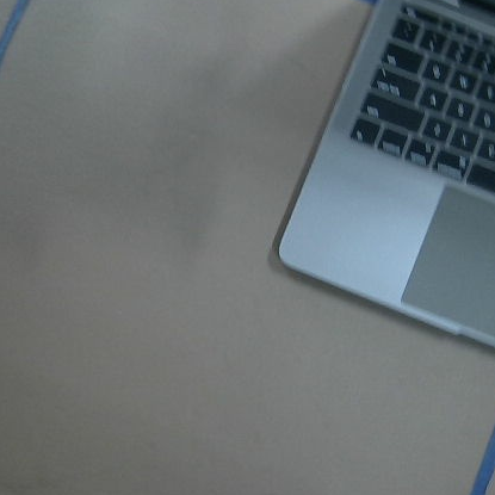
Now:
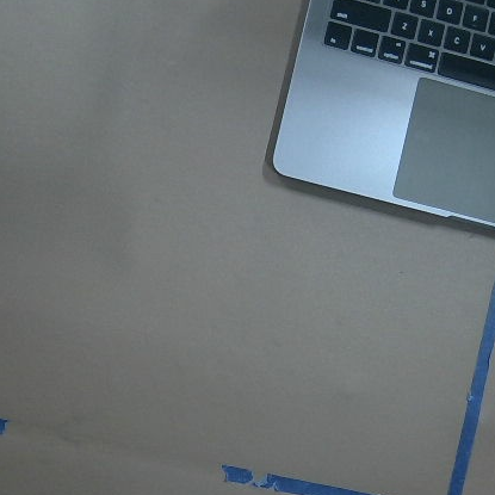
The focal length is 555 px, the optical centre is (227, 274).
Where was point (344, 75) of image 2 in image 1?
[366, 171]
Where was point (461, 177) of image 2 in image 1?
[477, 292]
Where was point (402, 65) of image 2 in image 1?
[429, 169]
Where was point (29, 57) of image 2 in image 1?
[53, 114]
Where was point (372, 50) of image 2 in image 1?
[399, 151]
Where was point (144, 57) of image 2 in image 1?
[166, 128]
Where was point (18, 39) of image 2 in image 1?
[46, 96]
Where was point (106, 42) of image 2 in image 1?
[131, 108]
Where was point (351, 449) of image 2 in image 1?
out of view
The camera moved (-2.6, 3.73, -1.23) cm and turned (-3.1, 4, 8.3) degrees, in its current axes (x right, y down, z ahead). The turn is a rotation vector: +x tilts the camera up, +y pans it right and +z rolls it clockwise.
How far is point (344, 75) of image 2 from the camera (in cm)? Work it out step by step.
In image 1: (366, 171)
Lens distortion: small
Corrected for the turn = (366, 171) rotated by (3.1, -4, -8.3) degrees = (309, 125)
Shift in y = 125 − 75 = 50 px
Pixels from centre = 125 − 274 = -149 px
Depth = (focal length × move down − pixels from centre × move ahead) / shift = (555 × 3.73 − (-149) × (-1.23)) / 50 = (2070.15 − 183.27) / 50 = 1886.88 / 50 = 37.7 cm
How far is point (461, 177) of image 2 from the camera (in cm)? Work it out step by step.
In image 1: (477, 292)
Lens distortion: small
Corrected for the turn = (477, 292) rotated by (3.1, -4, -8.3) degrees = (430, 229)
Shift in y = 229 − 177 = 52 px
Pixels from centre = 229 − 274 = -45 px
Depth = (focal length × move down − pixels from centre × move ahead) / shift = (555 × 3.73 − (-45) × (-1.23)) / 52 = (2070.15 − 55.35) / 52 = 2014.8 / 52 = 38.7 cm
